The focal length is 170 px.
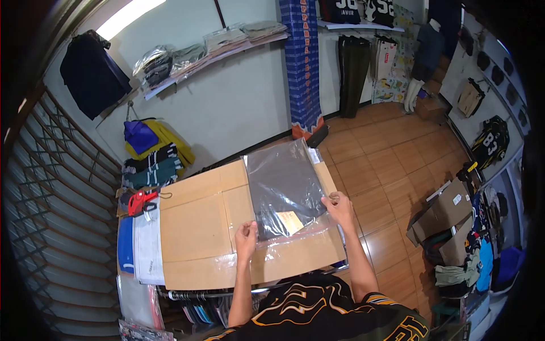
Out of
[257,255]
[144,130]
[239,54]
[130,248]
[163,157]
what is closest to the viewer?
[257,255]

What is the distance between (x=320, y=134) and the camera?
1.84 meters

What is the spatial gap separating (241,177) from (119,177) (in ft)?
6.09

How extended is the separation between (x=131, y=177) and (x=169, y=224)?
58.9 centimetres

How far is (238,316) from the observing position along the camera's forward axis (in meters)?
0.37

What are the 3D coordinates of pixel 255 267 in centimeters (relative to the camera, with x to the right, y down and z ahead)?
(-4.9, 32.1, 54.6)

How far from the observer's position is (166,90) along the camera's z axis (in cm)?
114.6

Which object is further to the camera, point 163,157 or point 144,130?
point 144,130

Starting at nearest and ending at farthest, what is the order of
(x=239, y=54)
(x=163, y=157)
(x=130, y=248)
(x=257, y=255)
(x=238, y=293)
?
1. (x=238, y=293)
2. (x=257, y=255)
3. (x=130, y=248)
4. (x=163, y=157)
5. (x=239, y=54)

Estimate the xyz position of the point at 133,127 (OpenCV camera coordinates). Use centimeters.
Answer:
(-108.5, -37.5, 103.8)

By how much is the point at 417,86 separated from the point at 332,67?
1.29 meters

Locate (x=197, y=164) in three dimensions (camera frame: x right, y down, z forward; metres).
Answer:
(-0.816, -0.120, 1.863)

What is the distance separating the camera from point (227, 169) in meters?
0.74

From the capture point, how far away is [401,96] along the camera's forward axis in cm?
177.3

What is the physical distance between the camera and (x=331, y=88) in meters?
1.68

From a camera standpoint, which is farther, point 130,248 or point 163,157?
point 163,157

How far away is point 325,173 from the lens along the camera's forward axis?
64.4 cm

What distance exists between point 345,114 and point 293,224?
5.497 ft

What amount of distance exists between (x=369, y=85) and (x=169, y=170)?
2.32 metres

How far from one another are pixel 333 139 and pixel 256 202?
5.047ft

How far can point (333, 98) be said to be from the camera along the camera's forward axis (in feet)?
5.72

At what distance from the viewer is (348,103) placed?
5.472 ft

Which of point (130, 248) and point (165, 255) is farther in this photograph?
point (130, 248)
